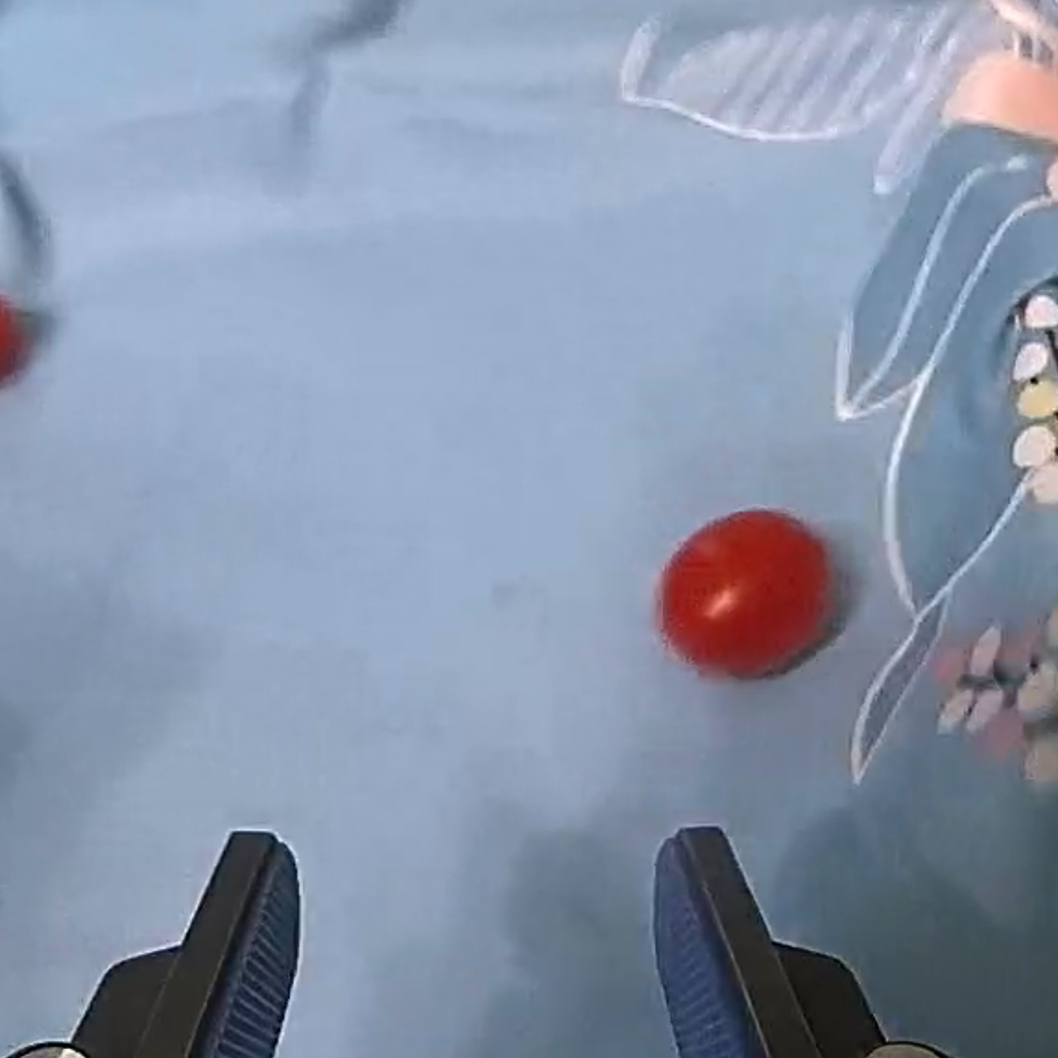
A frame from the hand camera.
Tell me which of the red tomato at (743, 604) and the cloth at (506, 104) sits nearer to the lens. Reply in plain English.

The red tomato is nearer the lens.

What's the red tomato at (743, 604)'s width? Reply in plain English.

The red tomato at (743, 604): about 2.8 cm.

